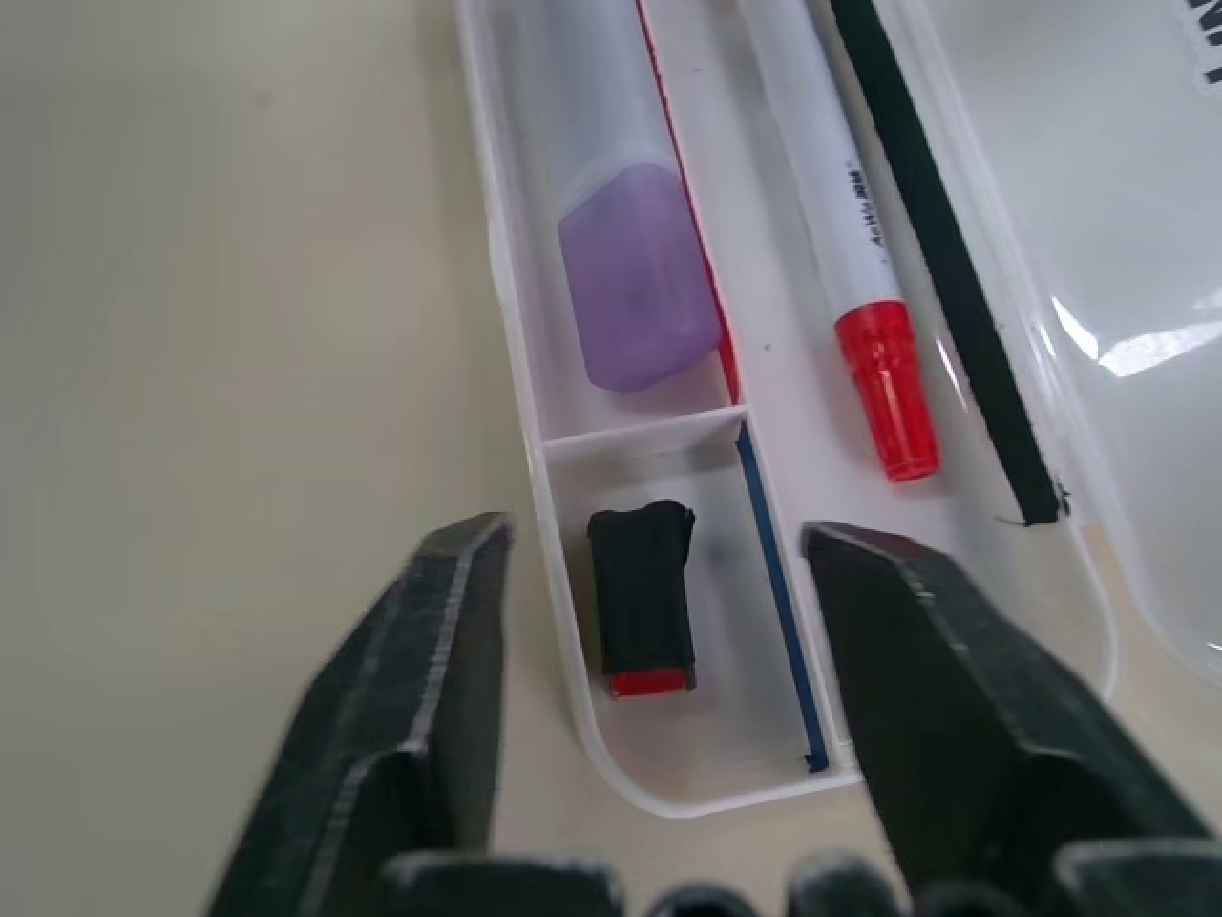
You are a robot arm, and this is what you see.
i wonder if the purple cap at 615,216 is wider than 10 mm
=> Yes
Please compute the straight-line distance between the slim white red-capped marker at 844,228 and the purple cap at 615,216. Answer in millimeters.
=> 44 mm
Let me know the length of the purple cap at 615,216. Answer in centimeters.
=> 3.9 cm
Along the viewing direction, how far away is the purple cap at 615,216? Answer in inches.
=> 5.4 in
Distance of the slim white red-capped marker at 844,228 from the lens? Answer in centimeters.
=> 14.4 cm
